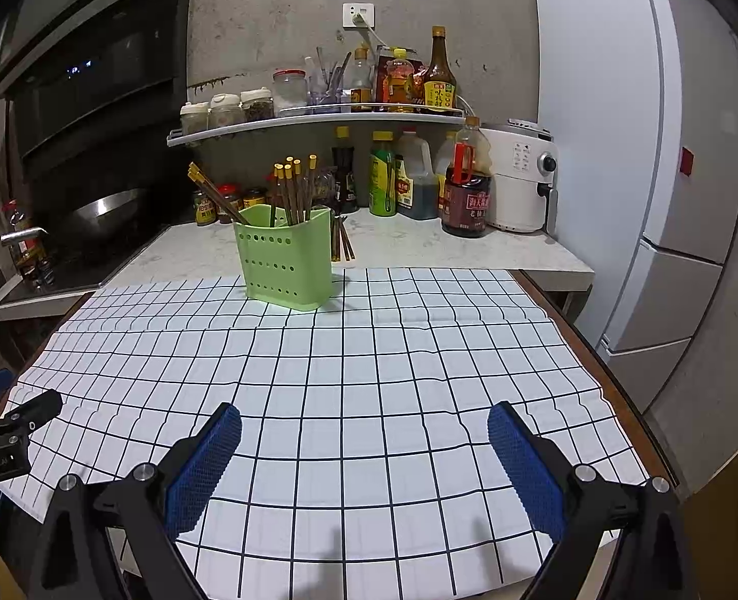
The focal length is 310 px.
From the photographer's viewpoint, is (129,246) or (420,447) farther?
(129,246)

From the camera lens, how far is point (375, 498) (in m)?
0.222

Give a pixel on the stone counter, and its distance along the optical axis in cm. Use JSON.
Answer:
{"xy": [435, 249], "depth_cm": 66.9}

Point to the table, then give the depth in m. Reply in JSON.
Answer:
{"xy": [545, 378], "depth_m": 0.333}

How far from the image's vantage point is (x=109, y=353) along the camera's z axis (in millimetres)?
353

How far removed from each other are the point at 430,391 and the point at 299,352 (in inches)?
6.50

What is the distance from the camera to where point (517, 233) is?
0.789 metres

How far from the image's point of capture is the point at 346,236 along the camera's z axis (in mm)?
715

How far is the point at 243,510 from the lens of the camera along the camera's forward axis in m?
0.203

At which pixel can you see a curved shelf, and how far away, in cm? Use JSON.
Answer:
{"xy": [318, 118], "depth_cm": 67.0}

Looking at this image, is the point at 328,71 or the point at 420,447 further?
the point at 328,71

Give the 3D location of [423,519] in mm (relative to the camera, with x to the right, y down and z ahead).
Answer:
(45, 175, 203)

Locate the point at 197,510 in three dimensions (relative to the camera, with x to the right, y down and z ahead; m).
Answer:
(-0.049, 0.059, 0.064)

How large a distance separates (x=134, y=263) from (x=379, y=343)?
0.702 metres

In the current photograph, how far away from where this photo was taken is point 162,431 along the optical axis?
0.853 ft

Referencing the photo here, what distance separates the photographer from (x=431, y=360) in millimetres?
367

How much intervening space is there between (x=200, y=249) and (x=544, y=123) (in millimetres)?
1048

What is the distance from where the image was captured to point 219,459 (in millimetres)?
85

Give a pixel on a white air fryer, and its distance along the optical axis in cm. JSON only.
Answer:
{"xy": [524, 175], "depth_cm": 68.2}

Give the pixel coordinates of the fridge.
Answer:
[638,175]

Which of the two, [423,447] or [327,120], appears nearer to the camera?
[423,447]

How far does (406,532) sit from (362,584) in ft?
0.184
